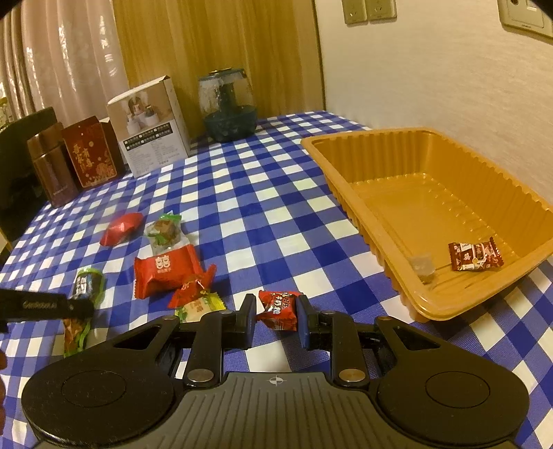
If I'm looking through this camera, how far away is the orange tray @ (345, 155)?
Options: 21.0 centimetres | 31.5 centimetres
31.5 centimetres
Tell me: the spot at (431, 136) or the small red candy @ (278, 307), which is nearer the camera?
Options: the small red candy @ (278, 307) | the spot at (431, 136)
the small red candy @ (278, 307)
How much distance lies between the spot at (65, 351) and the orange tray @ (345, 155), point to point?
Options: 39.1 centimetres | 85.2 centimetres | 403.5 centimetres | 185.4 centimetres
39.1 centimetres
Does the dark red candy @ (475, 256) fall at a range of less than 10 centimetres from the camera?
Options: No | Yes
No
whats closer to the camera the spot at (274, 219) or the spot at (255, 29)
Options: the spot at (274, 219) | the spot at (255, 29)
the spot at (274, 219)
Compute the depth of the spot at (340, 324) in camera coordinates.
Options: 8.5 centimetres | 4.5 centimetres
8.5 centimetres
